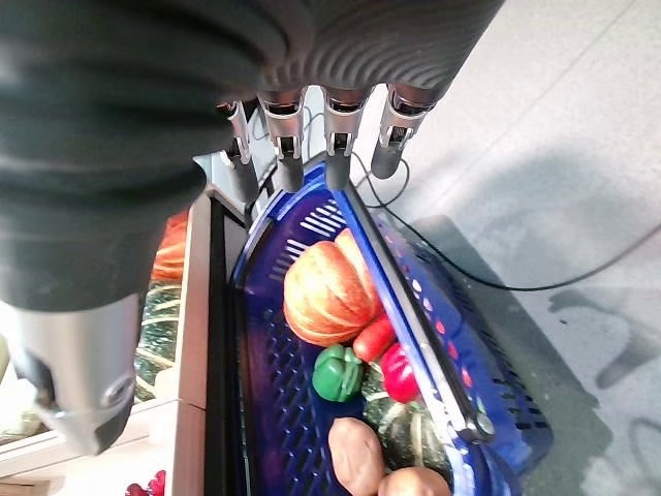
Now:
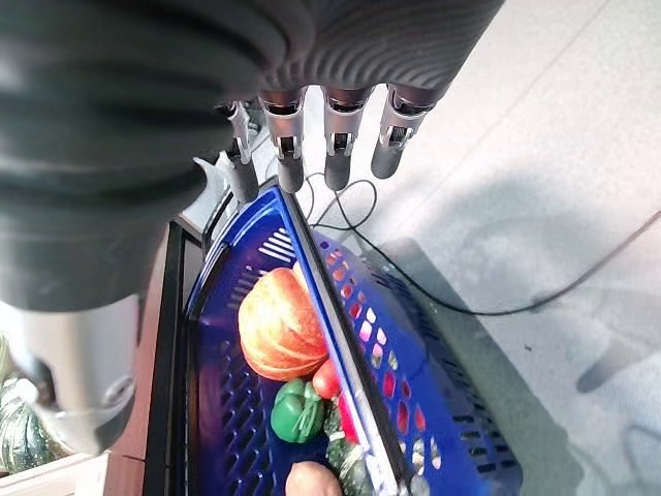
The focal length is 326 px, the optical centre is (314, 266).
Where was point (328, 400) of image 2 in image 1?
[367, 364]
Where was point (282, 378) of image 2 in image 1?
[323, 344]
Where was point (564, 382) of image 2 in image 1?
[597, 353]
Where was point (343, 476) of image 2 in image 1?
[382, 431]
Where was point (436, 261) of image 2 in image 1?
[471, 239]
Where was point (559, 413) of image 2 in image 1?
[591, 383]
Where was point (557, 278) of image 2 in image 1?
[597, 254]
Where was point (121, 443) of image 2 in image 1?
[186, 393]
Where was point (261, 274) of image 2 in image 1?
[302, 248]
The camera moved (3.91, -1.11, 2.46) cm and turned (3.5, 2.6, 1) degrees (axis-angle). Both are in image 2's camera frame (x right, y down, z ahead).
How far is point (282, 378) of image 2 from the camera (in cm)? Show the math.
Same point in image 1: (323, 344)
Lens distortion: small
Without the rotation = (323, 344) rotated by (-3.5, -2.6, -1) degrees = (310, 365)
Disparity in x = 310 − 282 = 28 px
Pixels from centre = 310 − 314 = -4 px
Depth = (focal length × move right − pixels from centre × move ahead) ÷ disparity = (326 × 3.91 − (-4) × 2.46) ÷ 28 = (1274.66 − (-9.84)) ÷ 28 = 1284.5 ÷ 28 = 45.9 cm
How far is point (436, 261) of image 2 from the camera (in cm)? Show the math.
Same point in image 1: (471, 239)
Lens distortion: small
Without the rotation = (471, 239) rotated by (-3.5, -2.6, -1) degrees = (452, 257)
Disparity in x = 452 − 436 = 16 px
Pixels from centre = 452 − 314 = 138 px
Depth = (focal length × move right − pixels from centre × move ahead) ÷ disparity = (326 × 3.91 − 138 × 2.46) ÷ 16 = (1274.66 − 339.48) ÷ 16 = 935.18 ÷ 16 = 58.4 cm
